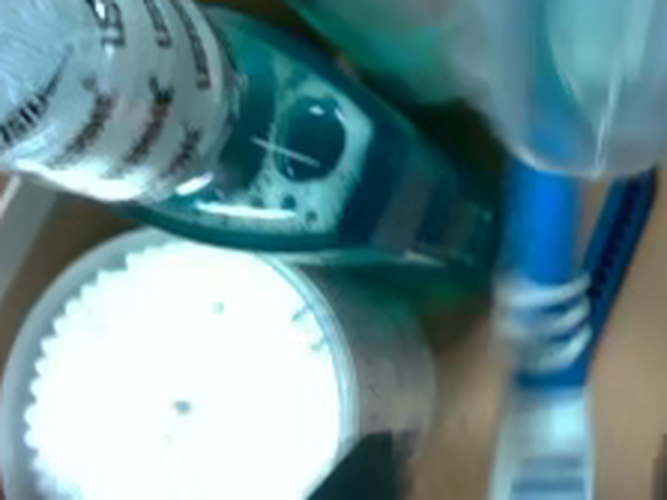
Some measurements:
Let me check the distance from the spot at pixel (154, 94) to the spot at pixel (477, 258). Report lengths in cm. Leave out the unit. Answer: 12.9
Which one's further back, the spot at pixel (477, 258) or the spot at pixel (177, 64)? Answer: spot at pixel (477, 258)
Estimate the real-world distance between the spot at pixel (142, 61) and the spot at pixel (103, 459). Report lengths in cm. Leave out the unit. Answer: 12.0
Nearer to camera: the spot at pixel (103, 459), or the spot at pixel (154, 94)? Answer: spot at pixel (154, 94)
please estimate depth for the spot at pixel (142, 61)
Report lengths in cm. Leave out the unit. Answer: 13.1
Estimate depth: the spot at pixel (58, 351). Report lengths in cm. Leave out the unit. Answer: 23.4
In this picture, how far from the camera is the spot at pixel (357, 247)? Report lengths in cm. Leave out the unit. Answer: 16.7
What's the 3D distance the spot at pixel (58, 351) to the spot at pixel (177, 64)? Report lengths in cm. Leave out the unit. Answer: 11.4
